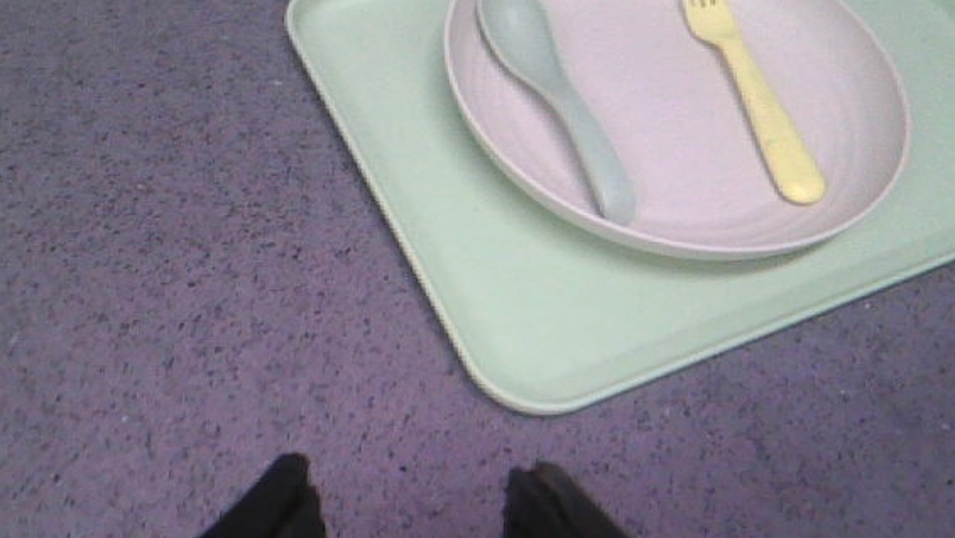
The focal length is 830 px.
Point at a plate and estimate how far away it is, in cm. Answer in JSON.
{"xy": [658, 88], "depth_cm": 42.9}
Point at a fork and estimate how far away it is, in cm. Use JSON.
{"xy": [790, 161], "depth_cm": 40.1}
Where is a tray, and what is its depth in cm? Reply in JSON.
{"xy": [560, 320], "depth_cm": 35.1}
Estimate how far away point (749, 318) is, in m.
0.36
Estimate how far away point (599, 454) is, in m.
0.32
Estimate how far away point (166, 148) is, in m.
0.38
